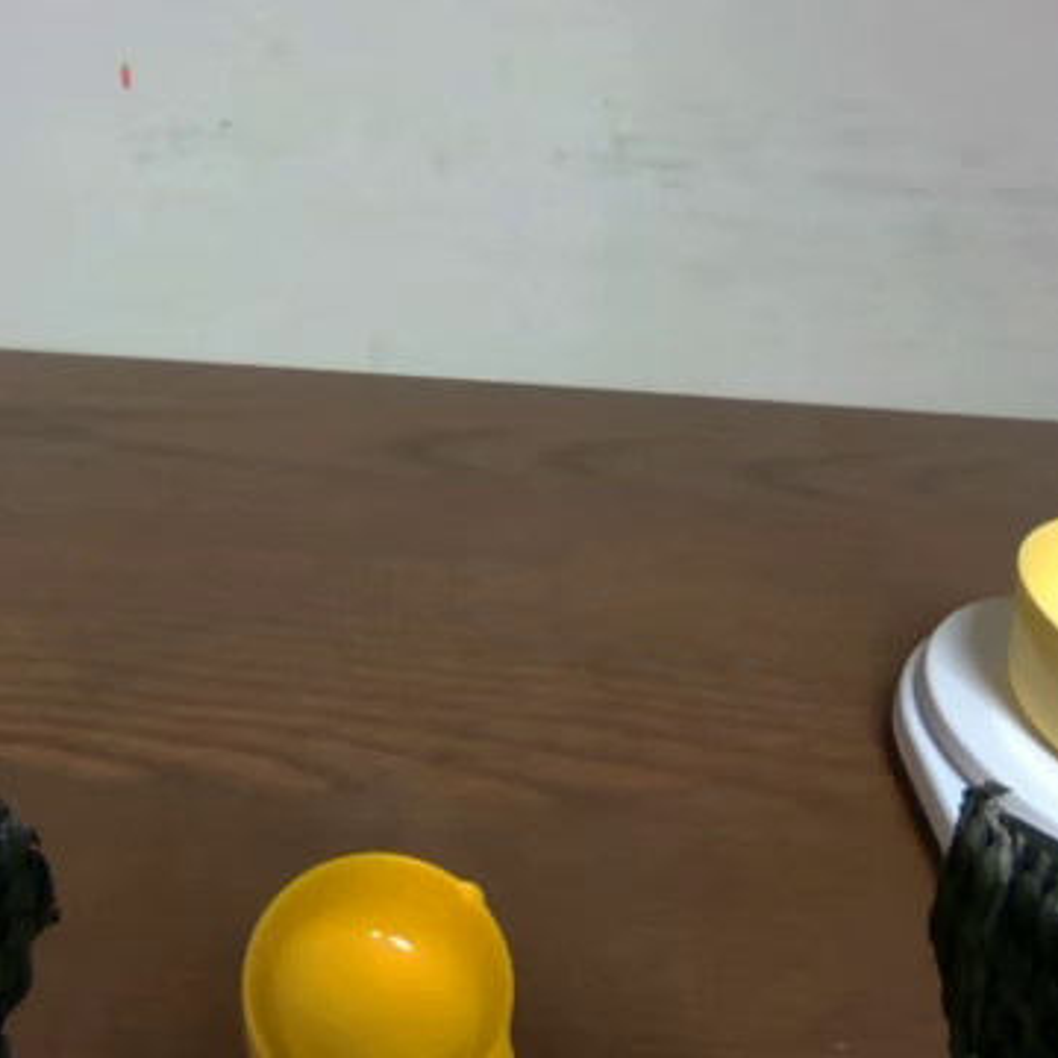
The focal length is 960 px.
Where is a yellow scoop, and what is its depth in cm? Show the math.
Pixel: (377, 965)
Endpoints: (248, 955), (506, 955)
Size in the image = 506 - 248 = 258 px
Real size ≈ 6.3 cm
Distance from the camera = focal length * real size / size in the image = 960 * 6.3 / 258 = 23.4 cm
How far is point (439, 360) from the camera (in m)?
0.605
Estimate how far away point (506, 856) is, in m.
0.299
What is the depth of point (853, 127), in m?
0.536
